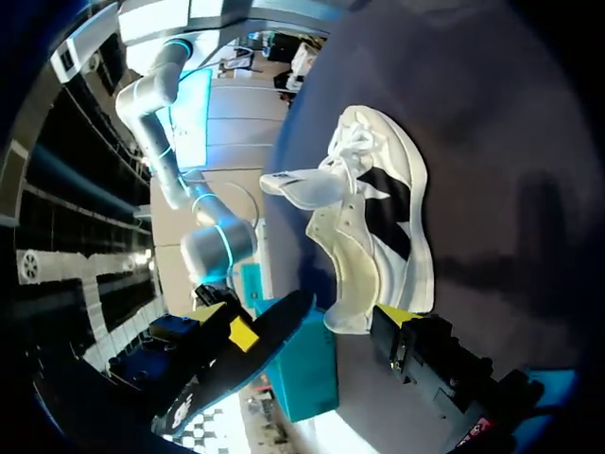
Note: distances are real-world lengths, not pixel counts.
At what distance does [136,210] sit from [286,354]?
7334 mm

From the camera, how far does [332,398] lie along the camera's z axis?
0.39 m

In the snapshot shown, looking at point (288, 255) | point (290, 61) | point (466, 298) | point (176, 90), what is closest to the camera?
point (466, 298)

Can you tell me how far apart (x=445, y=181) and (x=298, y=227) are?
0.47 meters

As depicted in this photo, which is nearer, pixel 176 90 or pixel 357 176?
pixel 357 176

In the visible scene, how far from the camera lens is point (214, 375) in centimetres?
14.7

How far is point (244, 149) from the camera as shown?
2.16 meters

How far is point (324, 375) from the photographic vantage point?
393mm

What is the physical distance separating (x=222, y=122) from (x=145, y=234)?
5868 millimetres

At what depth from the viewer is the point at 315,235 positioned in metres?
0.23

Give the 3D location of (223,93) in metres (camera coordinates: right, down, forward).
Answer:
(-1.077, -1.929, 2.144)

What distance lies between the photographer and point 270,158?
2.852 ft

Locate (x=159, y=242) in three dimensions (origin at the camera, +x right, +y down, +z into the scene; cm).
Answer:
(-162.8, 12.6, 188.1)

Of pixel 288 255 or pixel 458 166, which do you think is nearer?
pixel 458 166

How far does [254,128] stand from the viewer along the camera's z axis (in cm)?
232.6

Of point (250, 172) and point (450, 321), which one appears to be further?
point (250, 172)

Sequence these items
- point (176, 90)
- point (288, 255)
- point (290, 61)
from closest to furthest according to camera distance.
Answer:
point (176, 90), point (288, 255), point (290, 61)

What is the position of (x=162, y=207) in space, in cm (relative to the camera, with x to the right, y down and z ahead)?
(-157.1, -27.2, 186.0)

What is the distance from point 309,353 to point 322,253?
0.774 feet

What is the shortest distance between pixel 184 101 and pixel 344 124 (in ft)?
6.58

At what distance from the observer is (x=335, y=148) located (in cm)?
20.0

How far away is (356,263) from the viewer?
0.23 meters

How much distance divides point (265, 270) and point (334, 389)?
4.742 ft
